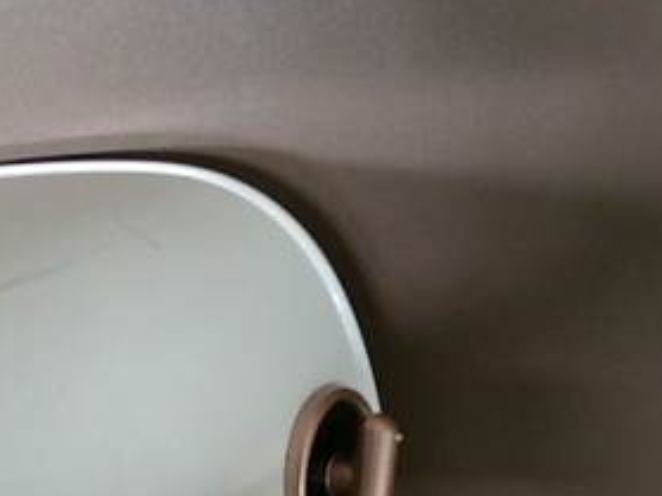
1. Determine whether the round brown knob at (342, 468) or pixel (444, 407) is closer to the camera.
It looks like the round brown knob at (342, 468) is nearer.
2. Determine whether pixel (423, 129) or pixel (167, 316) is closer to the camera.
It looks like pixel (167, 316) is nearer.
3. Determine whether pixel (207, 359) or pixel (644, 340) is closer to the camera.
It looks like pixel (207, 359) is nearer.
4. Determine whether pixel (539, 411) or pixel (1, 473) is closer to the camera.
It looks like pixel (1, 473) is nearer.
